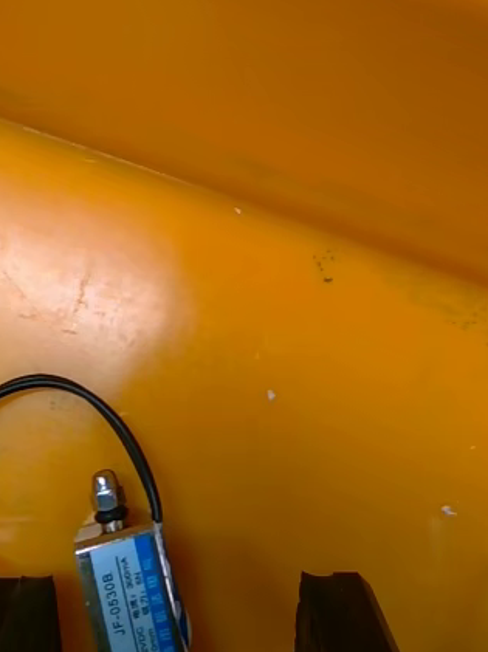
[INFO] 3D distance between the point at (48, 485) and the point at (134, 203): 5.7 centimeters
[INFO] the point at (476, 632) / the point at (431, 412) distance: 4.1 centimeters
[INFO] the point at (268, 538) range from camera: 11.5 centimeters
[INFO] the point at (397, 381) z-depth: 12.3 centimeters
